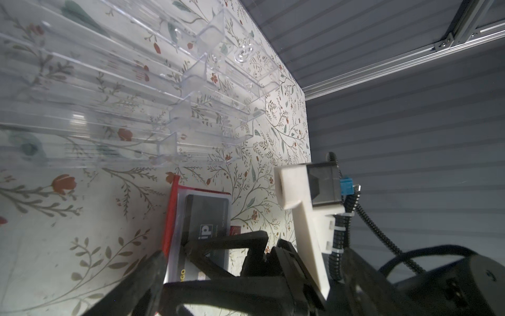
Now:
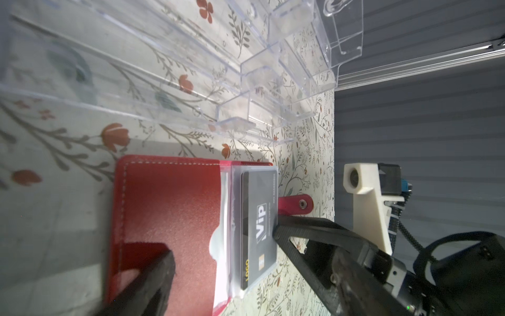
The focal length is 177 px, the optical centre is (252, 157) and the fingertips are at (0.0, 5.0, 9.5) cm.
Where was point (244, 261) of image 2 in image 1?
[179, 270]
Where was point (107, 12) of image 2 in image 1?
[49, 100]
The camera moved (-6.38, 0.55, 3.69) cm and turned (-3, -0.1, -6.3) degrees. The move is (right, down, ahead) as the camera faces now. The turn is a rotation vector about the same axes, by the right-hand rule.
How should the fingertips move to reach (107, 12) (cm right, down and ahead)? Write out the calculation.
Same point in image 1: (49, 100)
Lens distortion: small, but non-square pixels can throw off triangulation
Estimated depth ≈ 8.1 cm
Right of the camera ≈ -6.6 cm
Down from the camera ≈ -6.2 cm
From the fingertips = (right, down, depth) − fingertips = (-6.6, -6.2, 8.1) − (0.0, 5.0, 9.5) = (-6.6, -11.2, -1.4) cm
Would the fingertips close on that exact spot? no
